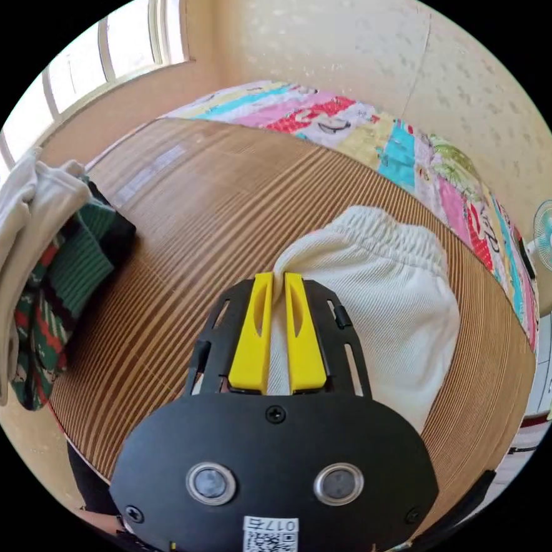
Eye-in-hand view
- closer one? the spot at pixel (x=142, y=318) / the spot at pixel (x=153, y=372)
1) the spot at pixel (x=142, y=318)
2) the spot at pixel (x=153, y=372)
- 2) the spot at pixel (x=153, y=372)
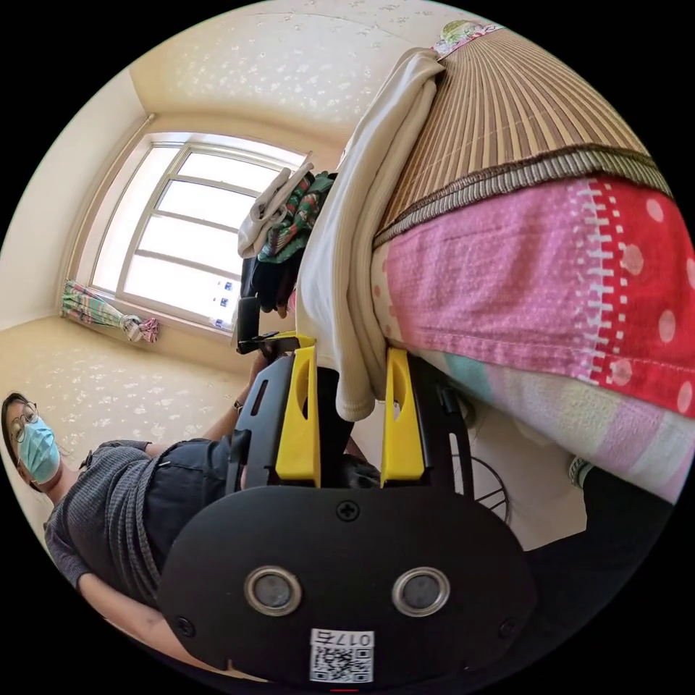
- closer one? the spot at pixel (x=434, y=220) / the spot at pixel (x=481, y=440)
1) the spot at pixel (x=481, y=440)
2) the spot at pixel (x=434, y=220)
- 2) the spot at pixel (x=434, y=220)
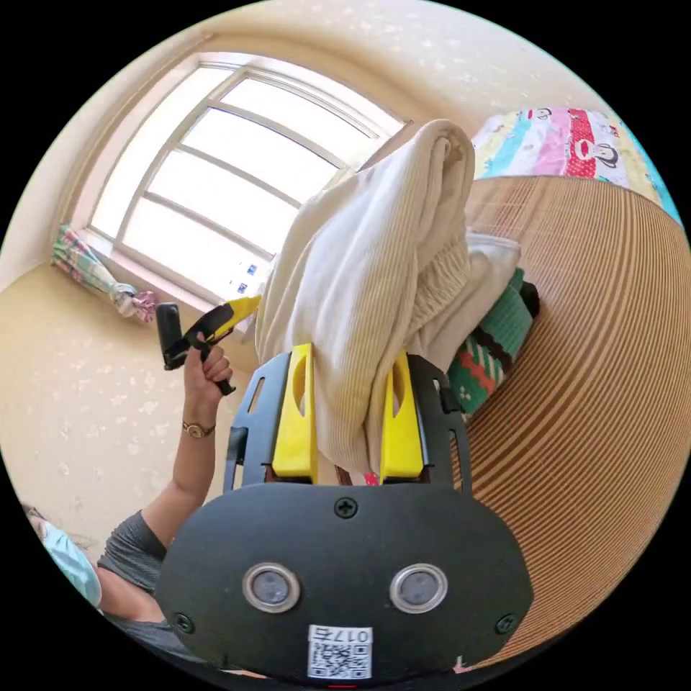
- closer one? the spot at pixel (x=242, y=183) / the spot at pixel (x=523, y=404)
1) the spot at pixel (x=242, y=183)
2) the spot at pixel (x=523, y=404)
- 2) the spot at pixel (x=523, y=404)
